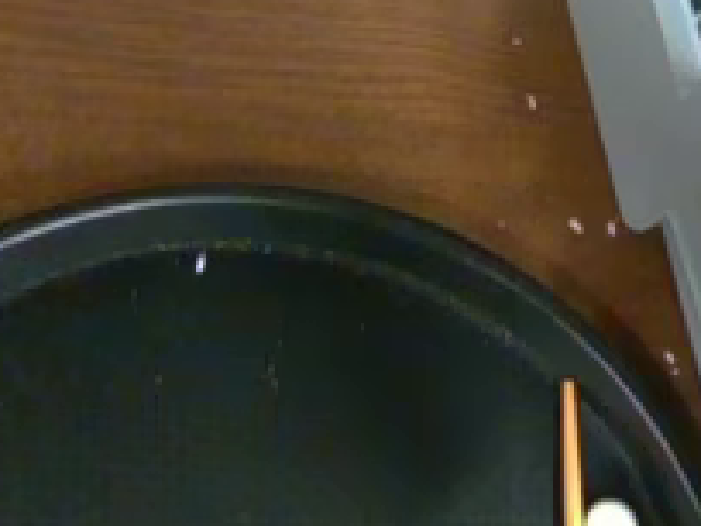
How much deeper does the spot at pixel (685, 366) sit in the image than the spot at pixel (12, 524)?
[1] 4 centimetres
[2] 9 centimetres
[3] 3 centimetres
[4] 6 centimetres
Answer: 2
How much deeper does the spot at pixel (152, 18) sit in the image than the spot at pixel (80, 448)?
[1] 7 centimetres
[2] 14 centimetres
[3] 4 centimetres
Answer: 1
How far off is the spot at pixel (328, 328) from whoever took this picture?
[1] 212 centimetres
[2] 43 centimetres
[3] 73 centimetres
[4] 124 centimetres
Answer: 2
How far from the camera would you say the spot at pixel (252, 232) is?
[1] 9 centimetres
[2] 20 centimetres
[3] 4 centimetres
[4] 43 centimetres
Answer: 4
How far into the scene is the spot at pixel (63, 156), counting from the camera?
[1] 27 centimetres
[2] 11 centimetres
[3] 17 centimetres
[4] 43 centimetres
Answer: 4
